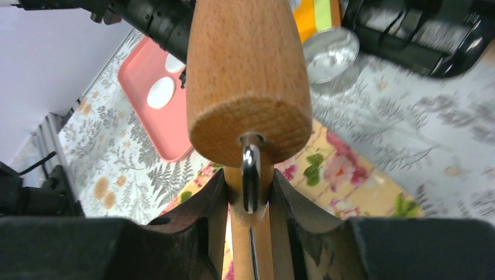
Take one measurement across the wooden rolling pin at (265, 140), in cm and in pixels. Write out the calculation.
Physical size: about 3.8 cm
Edges: (190, 140), (307, 140)
Apparent size = 307 - 190 = 117 px
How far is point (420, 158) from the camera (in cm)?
23.4
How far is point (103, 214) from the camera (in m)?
0.428
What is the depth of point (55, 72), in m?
0.625
